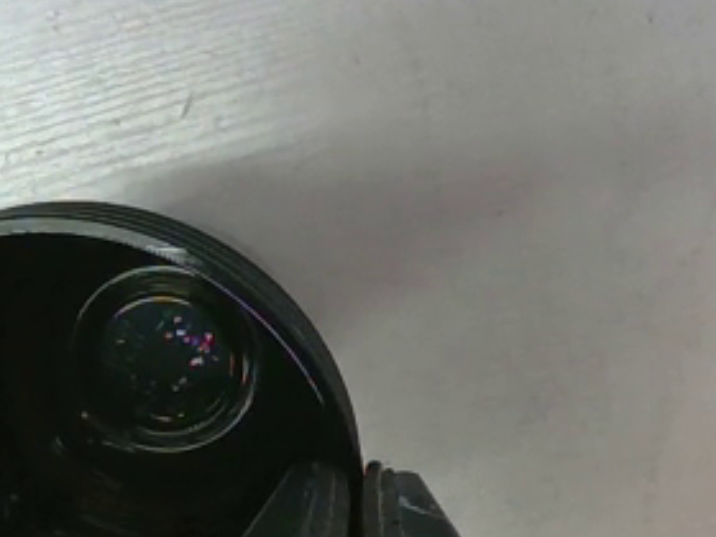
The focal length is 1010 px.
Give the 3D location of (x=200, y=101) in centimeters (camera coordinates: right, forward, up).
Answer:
(-3.8, 24.4, 4.0)

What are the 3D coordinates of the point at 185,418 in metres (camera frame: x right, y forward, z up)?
(-0.040, 0.232, -0.035)

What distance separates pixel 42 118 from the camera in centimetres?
24.3

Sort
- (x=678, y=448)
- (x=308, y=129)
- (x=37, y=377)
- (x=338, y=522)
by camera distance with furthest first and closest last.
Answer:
(x=678, y=448) → (x=308, y=129) → (x=37, y=377) → (x=338, y=522)

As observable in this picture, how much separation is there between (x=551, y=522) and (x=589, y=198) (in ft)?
0.29

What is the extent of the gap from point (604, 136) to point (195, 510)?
0.13 m

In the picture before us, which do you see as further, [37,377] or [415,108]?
[415,108]

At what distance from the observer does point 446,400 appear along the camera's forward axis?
0.855ft

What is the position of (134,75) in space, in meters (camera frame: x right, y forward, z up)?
(-0.053, 0.242, 0.046)

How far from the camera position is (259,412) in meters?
0.23

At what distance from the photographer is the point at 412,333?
257 millimetres

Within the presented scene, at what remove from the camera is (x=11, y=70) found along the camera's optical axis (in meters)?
0.24

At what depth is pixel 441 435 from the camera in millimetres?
262

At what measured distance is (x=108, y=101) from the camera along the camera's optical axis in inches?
9.57

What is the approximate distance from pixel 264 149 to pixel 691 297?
4.55 inches

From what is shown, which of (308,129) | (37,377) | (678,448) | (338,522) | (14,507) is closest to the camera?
(338,522)

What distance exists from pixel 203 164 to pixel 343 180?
0.03 metres

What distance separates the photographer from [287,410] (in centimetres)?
23.2

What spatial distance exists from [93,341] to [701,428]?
0.16 metres

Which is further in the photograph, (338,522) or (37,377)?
(37,377)

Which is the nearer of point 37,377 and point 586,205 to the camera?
point 37,377

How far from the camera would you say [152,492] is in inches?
8.58

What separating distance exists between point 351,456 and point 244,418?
0.09 meters
